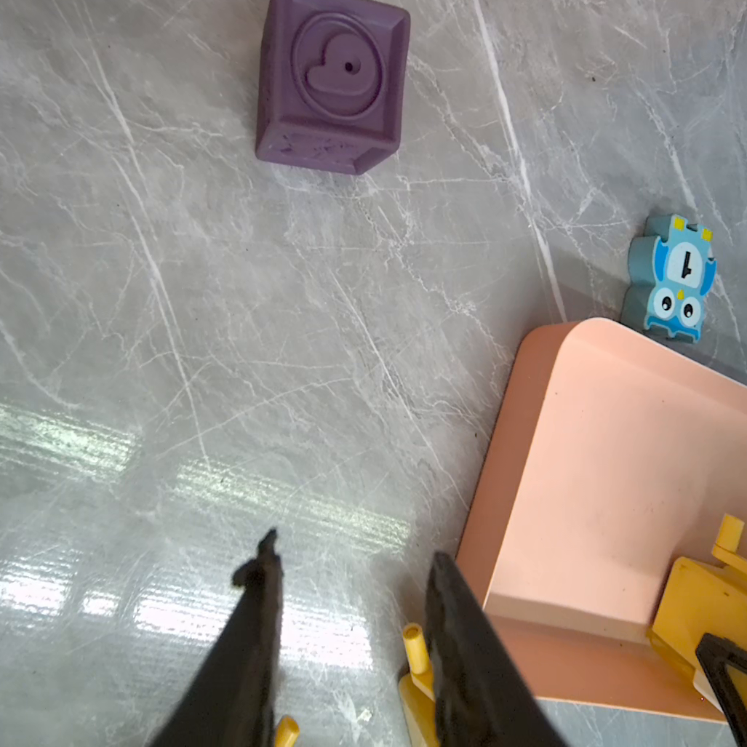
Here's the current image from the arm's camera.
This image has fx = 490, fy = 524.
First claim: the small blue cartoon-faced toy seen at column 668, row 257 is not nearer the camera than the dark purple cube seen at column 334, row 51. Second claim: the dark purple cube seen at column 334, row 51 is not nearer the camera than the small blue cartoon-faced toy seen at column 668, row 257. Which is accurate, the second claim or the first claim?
the first claim
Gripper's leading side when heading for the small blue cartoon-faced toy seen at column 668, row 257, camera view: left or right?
right
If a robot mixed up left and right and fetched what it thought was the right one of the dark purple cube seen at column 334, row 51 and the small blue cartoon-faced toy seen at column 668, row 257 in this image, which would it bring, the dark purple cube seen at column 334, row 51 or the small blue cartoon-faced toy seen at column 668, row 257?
the dark purple cube
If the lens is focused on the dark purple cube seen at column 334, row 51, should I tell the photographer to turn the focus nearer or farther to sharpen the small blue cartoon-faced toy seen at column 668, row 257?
farther
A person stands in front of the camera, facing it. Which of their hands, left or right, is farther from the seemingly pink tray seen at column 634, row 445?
right
